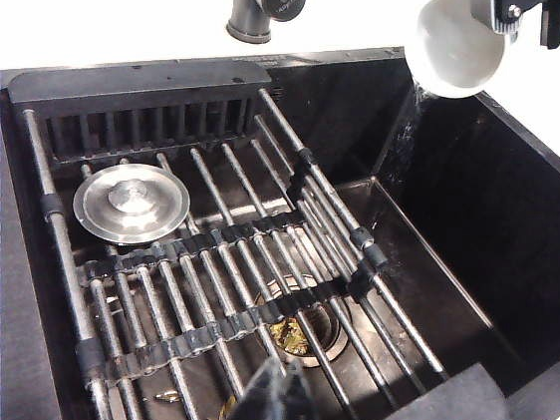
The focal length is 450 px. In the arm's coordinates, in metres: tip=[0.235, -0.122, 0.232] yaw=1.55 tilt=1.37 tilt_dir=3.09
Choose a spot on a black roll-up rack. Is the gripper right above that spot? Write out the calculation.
Black roll-up rack: pixel (230, 275)
Spot straight below the gripper: below the image
Error right in the image ≈ -0.034 m
Error up in the image ≈ 0.185 m
Image right, in the arm's axes = (cos(yaw), sin(yaw)) = (cos(1.55), sin(1.55)) = (0.021, 1.000)
Image up, in the arm's axes = (-sin(yaw), cos(yaw)) = (-1.000, 0.021)
Move = error right * image right + error up * image up = -0.034 * (0.021, 1.000) + 0.185 * (-1.000, 0.021) = (-0.186, -0.030) m
Goal = tip + move = (0.235, -0.122) + (-0.186, -0.030) = (0.049, -0.152) m
Length of the move = sqrt((-0.186)^2 + (-0.030)^2) = 0.188 m
Lined up (within 0.02 m)? 0.188 >= 0.02, so no
